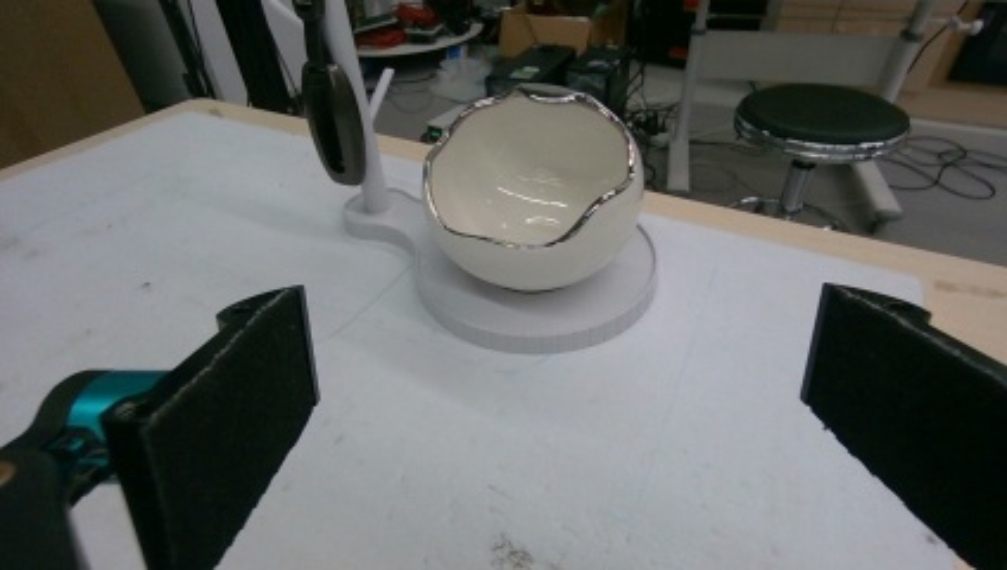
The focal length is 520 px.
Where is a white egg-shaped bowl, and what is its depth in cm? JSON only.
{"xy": [533, 179], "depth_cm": 36.6}
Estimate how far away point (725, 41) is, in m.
1.61
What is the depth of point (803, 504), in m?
0.23
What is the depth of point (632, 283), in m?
0.34
